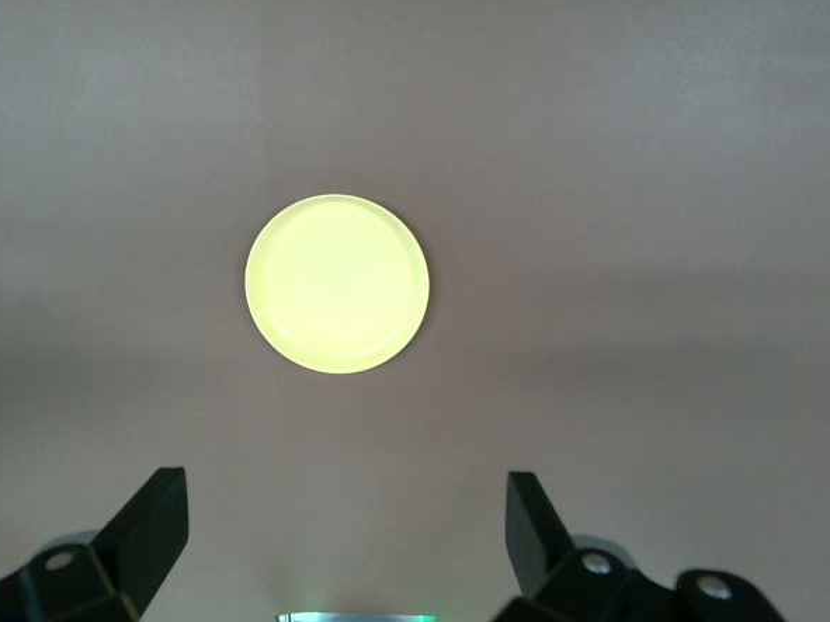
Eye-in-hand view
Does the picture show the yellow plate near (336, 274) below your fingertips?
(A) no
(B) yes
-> (A) no
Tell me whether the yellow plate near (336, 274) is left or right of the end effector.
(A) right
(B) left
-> (B) left
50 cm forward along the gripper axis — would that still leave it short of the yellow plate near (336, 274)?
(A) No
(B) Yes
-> (A) No
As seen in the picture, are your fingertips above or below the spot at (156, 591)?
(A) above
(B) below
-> (A) above
